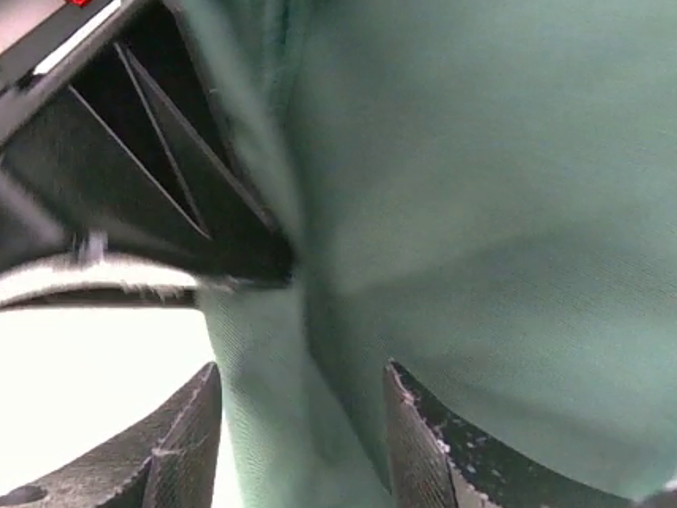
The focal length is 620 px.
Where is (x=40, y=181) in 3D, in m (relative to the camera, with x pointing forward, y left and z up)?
(0.103, 0.050, 0.012)

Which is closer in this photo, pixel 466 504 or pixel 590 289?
pixel 466 504

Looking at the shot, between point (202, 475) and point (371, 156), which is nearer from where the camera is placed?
point (202, 475)

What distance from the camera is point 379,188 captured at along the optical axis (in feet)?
0.525

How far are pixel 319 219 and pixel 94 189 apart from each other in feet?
0.228

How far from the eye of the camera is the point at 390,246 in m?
0.160

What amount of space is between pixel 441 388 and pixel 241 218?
0.215 ft

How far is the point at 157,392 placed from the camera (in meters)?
0.225

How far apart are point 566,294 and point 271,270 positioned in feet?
0.236

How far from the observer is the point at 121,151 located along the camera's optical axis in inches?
4.93

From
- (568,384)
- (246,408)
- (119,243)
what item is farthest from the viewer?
(246,408)

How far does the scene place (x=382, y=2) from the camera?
0.154 m

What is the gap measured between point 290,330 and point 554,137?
0.088 metres

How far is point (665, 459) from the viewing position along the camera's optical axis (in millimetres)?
129

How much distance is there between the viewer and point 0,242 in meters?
0.097

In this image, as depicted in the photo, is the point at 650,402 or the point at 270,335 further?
the point at 270,335

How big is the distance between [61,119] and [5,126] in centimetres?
2.1

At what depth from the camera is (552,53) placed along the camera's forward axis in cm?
13.3

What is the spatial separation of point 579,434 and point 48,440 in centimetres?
23.8

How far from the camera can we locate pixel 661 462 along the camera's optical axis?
12.9 cm

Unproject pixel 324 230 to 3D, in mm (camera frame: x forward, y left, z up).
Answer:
(171, 4, 6)

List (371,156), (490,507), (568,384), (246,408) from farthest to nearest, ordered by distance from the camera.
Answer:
1. (246,408)
2. (371,156)
3. (568,384)
4. (490,507)

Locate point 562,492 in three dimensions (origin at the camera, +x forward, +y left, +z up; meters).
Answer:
(0.076, -0.028, -0.030)
